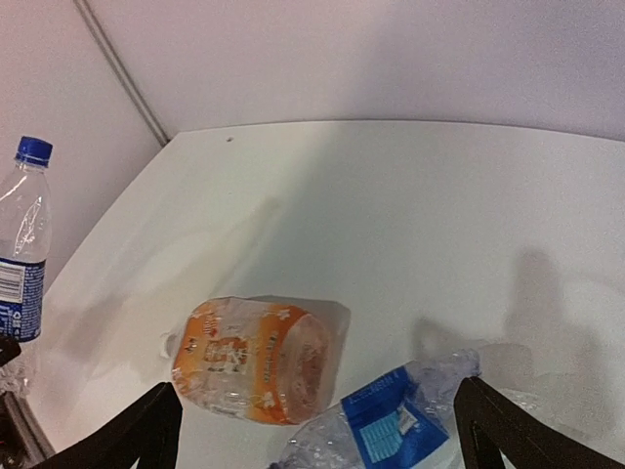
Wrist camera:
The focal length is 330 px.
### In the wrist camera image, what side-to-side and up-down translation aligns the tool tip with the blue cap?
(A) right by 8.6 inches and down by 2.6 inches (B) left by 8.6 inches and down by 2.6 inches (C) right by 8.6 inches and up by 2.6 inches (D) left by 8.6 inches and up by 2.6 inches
D

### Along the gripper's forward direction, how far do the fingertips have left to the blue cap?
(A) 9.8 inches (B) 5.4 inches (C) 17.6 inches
B

